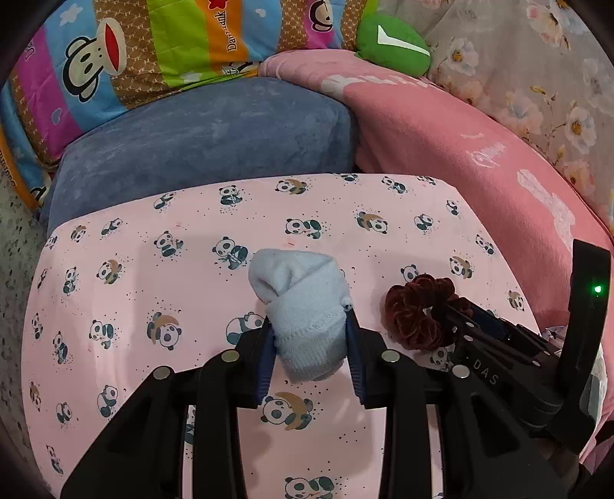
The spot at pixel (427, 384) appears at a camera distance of 62mm.
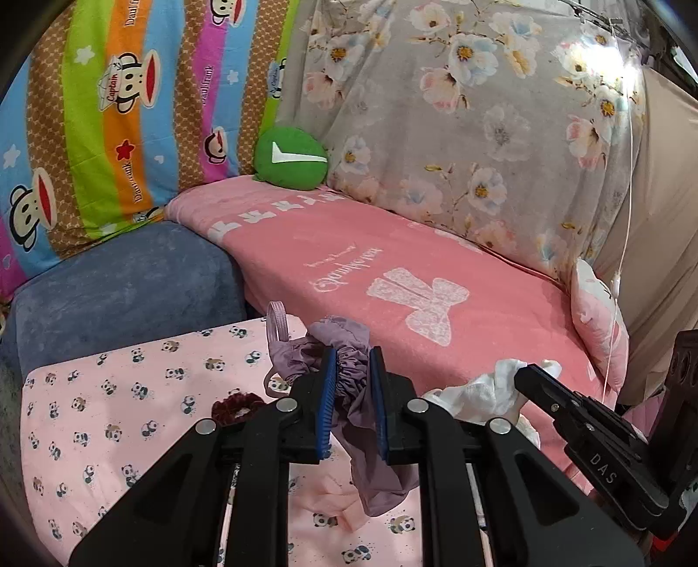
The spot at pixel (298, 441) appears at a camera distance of 67mm.
